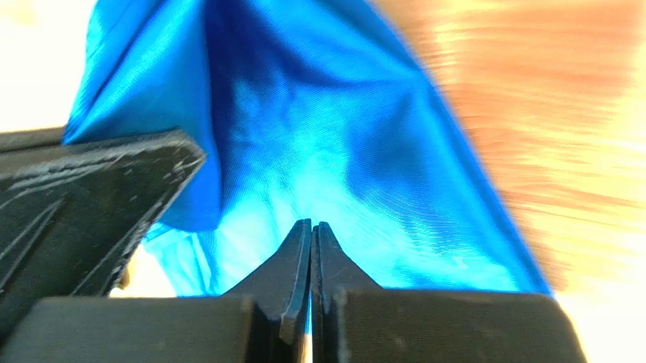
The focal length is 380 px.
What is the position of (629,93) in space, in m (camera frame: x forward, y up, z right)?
(0.104, 0.024, 0.083)

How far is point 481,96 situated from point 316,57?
57 millimetres

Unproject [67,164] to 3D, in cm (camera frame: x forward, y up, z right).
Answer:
(8.3, 0.4, -5.8)

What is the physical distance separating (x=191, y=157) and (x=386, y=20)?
0.076m

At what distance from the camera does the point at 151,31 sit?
10.0 centimetres

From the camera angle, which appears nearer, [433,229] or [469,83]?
[469,83]

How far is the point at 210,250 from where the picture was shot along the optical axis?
0.246 metres

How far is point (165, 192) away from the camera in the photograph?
0.346 feet

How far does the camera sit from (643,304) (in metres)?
0.130

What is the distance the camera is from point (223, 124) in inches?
6.94

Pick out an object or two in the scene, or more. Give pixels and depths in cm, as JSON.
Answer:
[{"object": "napkin", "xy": [319, 151], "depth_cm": 16.0}]

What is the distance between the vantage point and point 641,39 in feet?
0.322

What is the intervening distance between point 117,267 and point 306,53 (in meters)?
0.093

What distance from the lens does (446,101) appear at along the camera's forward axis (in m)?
0.128

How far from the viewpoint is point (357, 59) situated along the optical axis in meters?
0.130

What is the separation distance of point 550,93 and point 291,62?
8.6 centimetres

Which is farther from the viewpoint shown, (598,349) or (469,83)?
(598,349)

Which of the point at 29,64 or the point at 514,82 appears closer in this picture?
the point at 514,82
